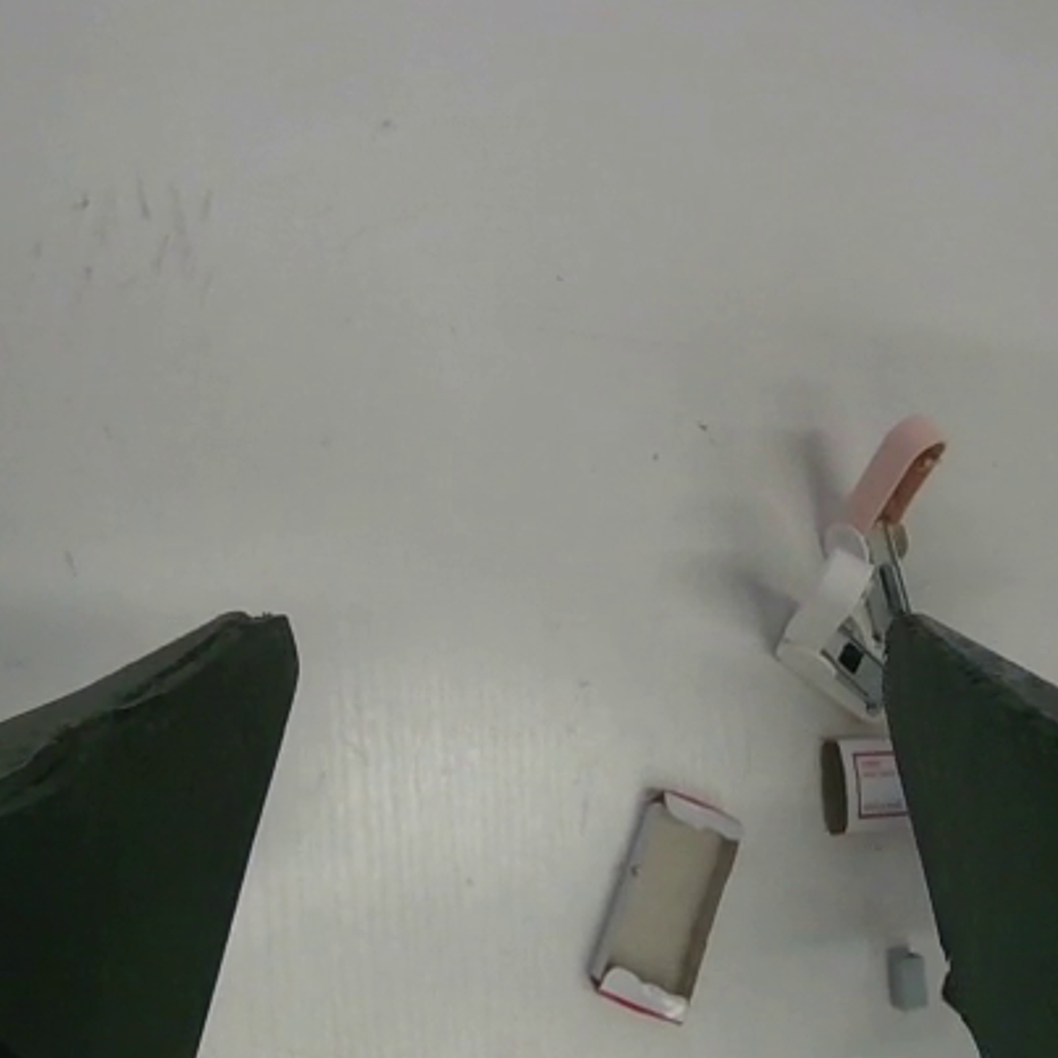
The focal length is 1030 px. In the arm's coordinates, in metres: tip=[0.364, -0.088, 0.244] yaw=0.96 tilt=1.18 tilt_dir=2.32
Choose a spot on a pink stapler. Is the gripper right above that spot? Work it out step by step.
Pink stapler: pixel (830, 644)
Where the gripper would land: (287, 706)
Error right in the image ~ 0.218 m
Error up in the image ~ 0.030 m
Image right, in the arm's axes = (cos(yaw), sin(yaw)) = (cos(0.96), sin(0.96)) = (0.574, 0.819)
Image up, in the arm's axes = (-sin(yaw), cos(yaw)) = (-0.819, 0.574)
Move = error right * image right + error up * image up = 0.218 * (0.574, 0.819) + 0.030 * (-0.819, 0.574) = (0.101, 0.196) m
New position = tip + move = (0.364, -0.088) + (0.101, 0.196) = (0.465, 0.108) m
Length of the move = sqrt(0.101**2 + 0.196**2) = 0.220 m
Lined up (within 0.02 m)? 0.220 >= 0.02, so no
